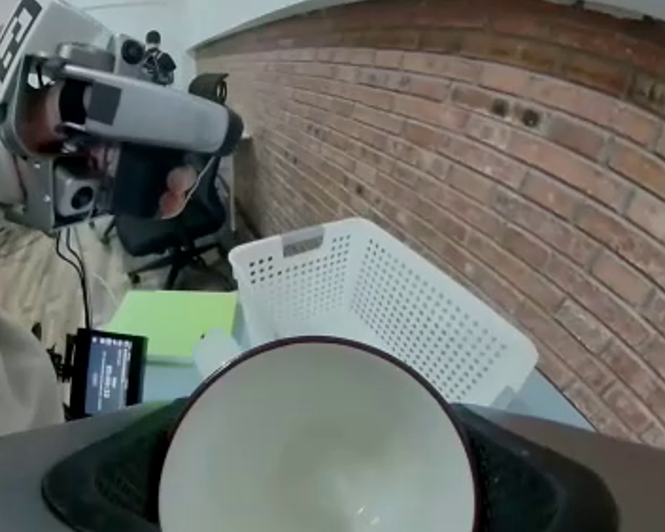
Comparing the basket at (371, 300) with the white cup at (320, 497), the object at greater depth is the basket.
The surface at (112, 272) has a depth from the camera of 154.1 cm.
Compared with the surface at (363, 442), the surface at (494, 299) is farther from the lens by 52.5 cm.
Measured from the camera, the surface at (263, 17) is 98.2 cm away.
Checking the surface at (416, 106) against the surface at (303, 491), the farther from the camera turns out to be the surface at (416, 106).
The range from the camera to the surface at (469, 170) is 59.0 cm.
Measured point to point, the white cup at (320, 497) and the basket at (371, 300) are 45.8 cm apart.
